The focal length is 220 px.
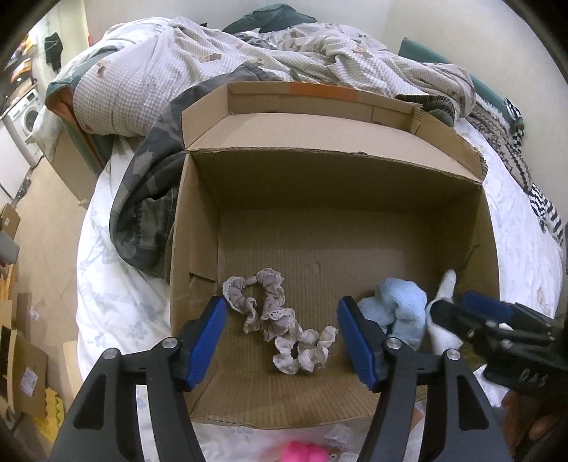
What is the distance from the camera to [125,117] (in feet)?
0.841

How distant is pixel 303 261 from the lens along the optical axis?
8.94 inches

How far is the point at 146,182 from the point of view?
212mm

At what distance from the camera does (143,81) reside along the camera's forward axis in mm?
241

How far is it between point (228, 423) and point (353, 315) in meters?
0.103

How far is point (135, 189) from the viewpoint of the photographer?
0.658 feet

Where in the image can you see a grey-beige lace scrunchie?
[269,302]

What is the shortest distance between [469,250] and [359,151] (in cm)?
17.5

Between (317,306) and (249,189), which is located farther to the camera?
(317,306)

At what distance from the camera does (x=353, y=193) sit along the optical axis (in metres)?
0.201

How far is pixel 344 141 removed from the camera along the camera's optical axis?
0.161m

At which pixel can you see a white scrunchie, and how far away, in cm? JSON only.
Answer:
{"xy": [305, 351], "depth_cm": 18.1}

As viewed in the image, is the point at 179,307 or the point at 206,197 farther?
the point at 206,197

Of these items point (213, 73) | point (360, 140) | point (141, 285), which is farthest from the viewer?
point (213, 73)

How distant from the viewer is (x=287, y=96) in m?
0.256

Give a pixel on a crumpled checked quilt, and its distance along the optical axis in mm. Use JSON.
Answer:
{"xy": [212, 60], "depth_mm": 313}

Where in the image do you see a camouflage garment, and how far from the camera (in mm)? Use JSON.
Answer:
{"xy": [141, 198], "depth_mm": 214}

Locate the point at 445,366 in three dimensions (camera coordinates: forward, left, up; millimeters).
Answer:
(55, -61, -47)

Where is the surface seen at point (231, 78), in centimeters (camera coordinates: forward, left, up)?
(26.4, 7.7, 25.5)

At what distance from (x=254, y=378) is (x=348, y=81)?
0.478 metres

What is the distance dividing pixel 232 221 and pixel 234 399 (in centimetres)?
17.5

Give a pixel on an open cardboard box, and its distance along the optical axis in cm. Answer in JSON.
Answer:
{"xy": [319, 185], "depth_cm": 18.8}
